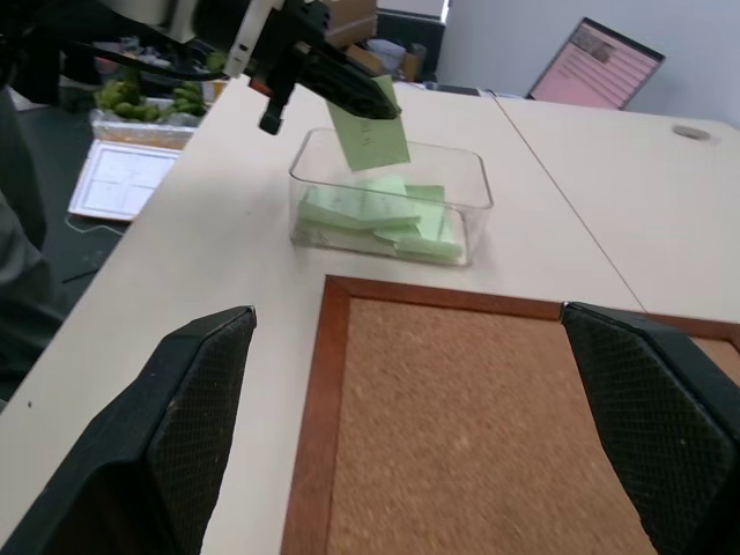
For the spot at (711, 532) and the spot at (139, 236), whose distance to the camera is larger?
A: the spot at (139, 236)
B: the spot at (711, 532)
=> A
For the spot at (678, 134) and the spot at (591, 389), whose distance to the camera is larger?
A: the spot at (591, 389)
B: the spot at (678, 134)
=> B
For the spot at (298, 490) and the spot at (430, 406), whose distance to the camera is larger?
A: the spot at (298, 490)
B: the spot at (430, 406)
=> B
Guess how far the spot at (333, 515) is from the lens.
A: 130 millimetres
B: 183 millimetres
=> B
distance the spot at (591, 389) and the spot at (430, 406)
A: 61 millimetres
B: 94 millimetres
C: 145 millimetres
D: 224 millimetres
=> C
